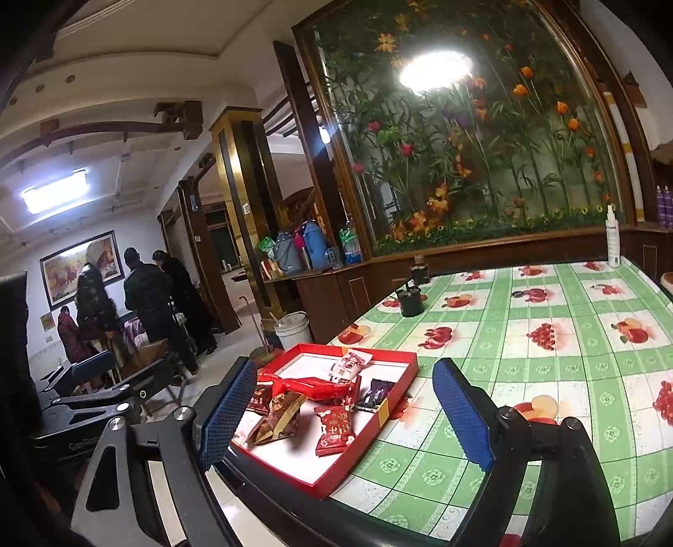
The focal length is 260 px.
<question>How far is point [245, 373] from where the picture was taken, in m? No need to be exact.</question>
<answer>0.10 m</answer>
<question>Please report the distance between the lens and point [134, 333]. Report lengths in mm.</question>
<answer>2578 mm</answer>
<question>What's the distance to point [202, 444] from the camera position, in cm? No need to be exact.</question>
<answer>6 cm</answer>
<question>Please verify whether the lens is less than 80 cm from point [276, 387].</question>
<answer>Yep</answer>
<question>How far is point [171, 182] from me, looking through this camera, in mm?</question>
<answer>3369 mm</answer>
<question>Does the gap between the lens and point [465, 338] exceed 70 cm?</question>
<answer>Nope</answer>
